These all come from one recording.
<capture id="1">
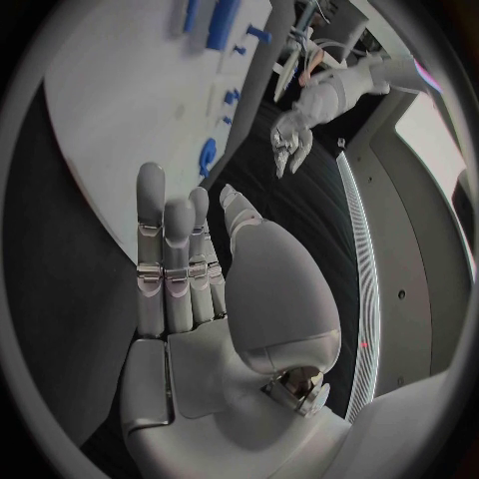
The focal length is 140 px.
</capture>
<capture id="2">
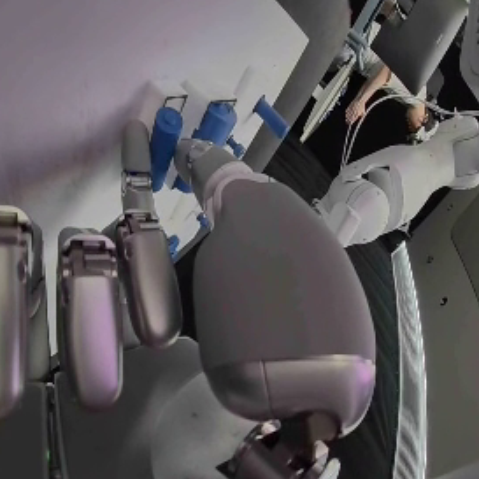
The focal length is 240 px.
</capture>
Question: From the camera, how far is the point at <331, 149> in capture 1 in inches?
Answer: 80.0 inches

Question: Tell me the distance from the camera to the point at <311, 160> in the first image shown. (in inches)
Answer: 59.7 inches

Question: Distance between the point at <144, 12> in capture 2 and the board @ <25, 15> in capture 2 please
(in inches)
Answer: 2.0 inches

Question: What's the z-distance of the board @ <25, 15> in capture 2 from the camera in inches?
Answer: 1.4 inches

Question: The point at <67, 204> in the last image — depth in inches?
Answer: 4.3 inches

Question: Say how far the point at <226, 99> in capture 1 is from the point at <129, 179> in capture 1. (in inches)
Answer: 9.1 inches

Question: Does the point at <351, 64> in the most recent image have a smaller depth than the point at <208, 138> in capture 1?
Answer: no

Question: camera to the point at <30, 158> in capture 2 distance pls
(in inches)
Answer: 2.7 inches

